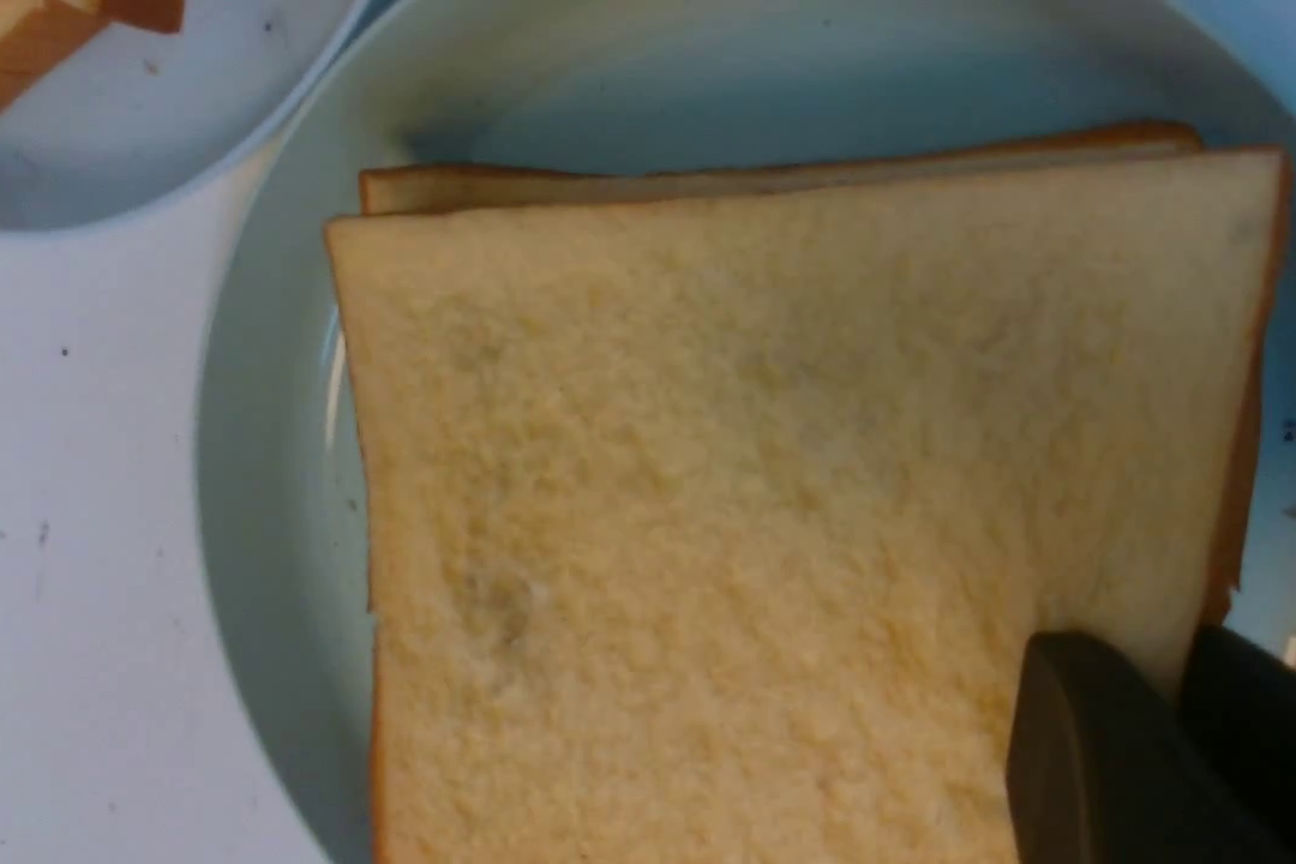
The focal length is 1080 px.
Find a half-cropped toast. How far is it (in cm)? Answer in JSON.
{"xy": [802, 439], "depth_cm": 12.6}
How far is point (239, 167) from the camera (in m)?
0.190
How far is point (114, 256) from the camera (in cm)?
21.0
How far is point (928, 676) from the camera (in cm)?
12.3
